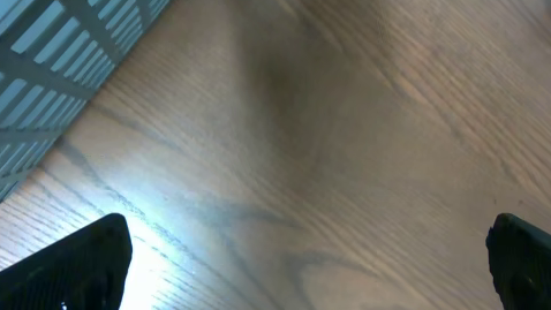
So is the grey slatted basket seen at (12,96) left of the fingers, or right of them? left
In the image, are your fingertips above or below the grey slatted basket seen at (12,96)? below
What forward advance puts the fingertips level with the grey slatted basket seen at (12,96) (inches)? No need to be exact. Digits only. 4
